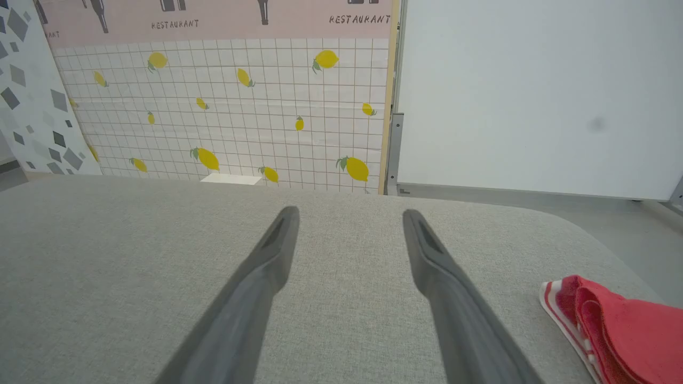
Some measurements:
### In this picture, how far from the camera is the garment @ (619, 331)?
Approximately 17.6 centimeters

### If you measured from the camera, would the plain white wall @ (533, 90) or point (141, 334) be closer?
Point (141, 334)

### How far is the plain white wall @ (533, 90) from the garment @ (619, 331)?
Approximately 96.3 centimeters

